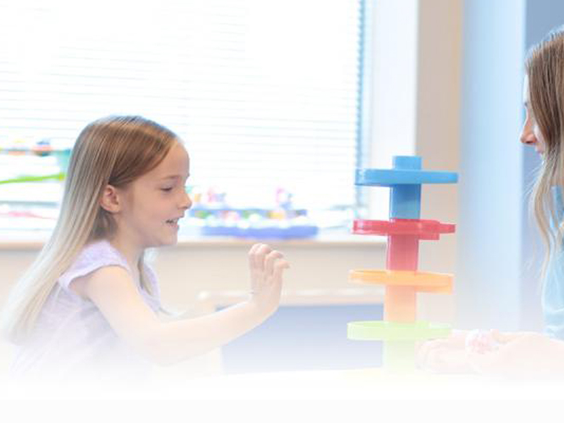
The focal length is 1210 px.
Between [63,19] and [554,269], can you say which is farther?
[63,19]

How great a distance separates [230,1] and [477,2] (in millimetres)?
615

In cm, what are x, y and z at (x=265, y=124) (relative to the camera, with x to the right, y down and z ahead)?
(-4, -22, 311)

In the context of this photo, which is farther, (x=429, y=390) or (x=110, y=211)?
(x=110, y=211)

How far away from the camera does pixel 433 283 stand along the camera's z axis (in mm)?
1155

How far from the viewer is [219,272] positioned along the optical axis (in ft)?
9.33

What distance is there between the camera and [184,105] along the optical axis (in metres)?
3.04

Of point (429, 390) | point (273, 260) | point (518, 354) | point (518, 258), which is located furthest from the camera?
point (518, 258)

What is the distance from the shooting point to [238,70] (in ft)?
10.1

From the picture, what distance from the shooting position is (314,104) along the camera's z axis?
315 cm

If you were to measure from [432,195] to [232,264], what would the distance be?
515 millimetres

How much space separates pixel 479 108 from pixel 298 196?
55 cm

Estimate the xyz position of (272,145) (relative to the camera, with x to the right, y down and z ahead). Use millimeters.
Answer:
(-23, -169, 3121)

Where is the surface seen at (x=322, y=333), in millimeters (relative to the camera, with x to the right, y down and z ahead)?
(101, 303, 3015)

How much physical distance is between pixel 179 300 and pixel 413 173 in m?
1.70

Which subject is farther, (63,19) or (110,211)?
(63,19)

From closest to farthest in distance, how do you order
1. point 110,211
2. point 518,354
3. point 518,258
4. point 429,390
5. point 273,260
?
point 429,390, point 518,354, point 273,260, point 110,211, point 518,258

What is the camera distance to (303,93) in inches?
124

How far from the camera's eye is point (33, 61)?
2.91m

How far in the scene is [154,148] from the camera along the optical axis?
1721 millimetres

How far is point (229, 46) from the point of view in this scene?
306 centimetres

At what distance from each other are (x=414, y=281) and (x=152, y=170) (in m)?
0.65

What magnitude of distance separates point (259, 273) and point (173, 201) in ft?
0.97
